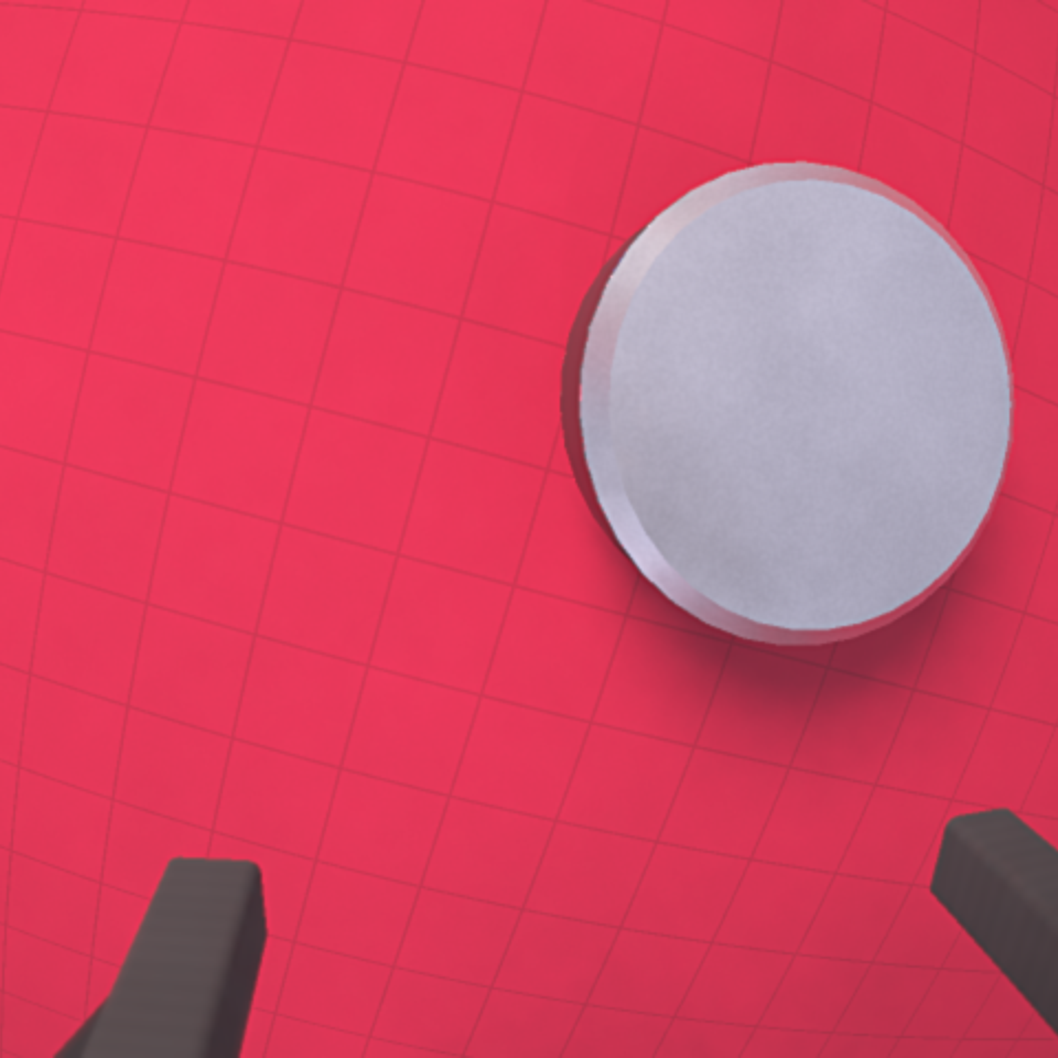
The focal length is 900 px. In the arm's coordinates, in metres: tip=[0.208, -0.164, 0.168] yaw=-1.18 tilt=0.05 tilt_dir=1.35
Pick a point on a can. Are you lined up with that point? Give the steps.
Can: at (790, 404)
Going straight down, the gripper lands at: (540, 642)
Offset right in the image ≈ 0.038 m
Offset up in the image ≈ 0.049 m
Image right, in the arm's axes = (cos(yaw), sin(yaw)) = (cos(-1.18), sin(-1.18)) = (0.381, -0.925)
Image up, in the arm's axes = (-sin(yaw), cos(yaw)) = (0.925, 0.381)
Move = offset right × image right + offset up × image up = 0.038 × (0.381, -0.925) + 0.049 × (0.925, 0.381) = (0.060, -0.016) m
Target = tip + move = (0.208, -0.164) + (0.060, -0.016) = (0.268, -0.180) m
Length of the move = √(0.060² + (-0.016)²) = 0.062 m
Lined up (within 0.02 m)? 0.062 ≥ 0.02, so no
